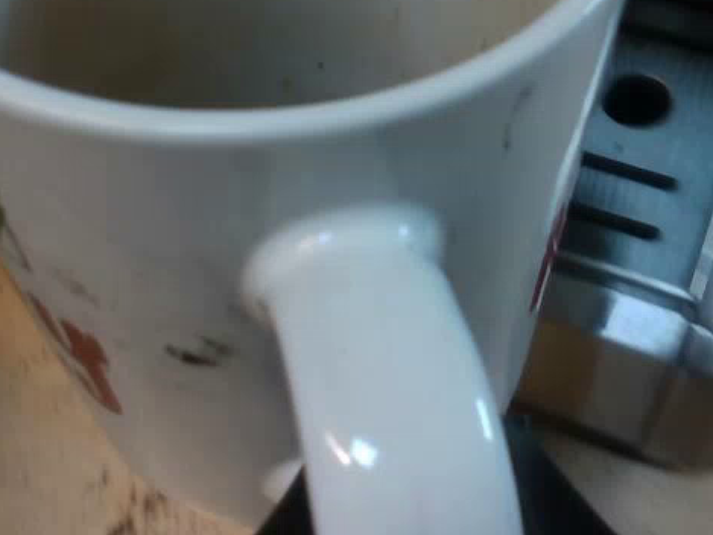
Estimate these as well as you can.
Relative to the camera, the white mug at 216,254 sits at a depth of 8.8 centimeters.
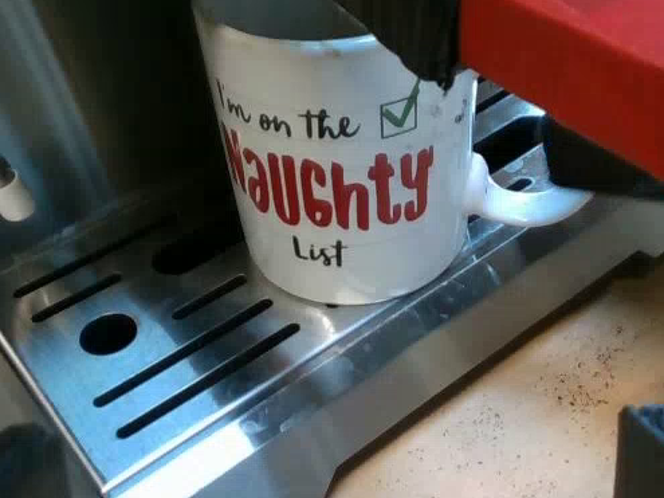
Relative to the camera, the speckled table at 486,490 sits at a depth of 27.4 centimeters.
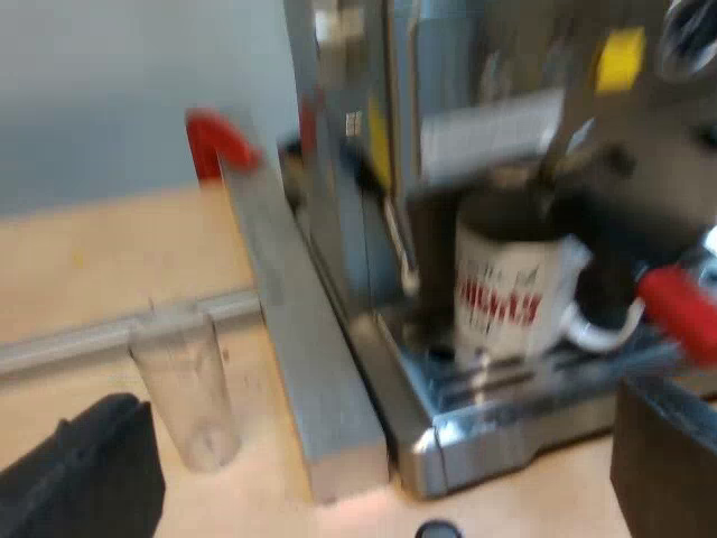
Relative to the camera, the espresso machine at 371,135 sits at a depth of 32.8 centimeters.
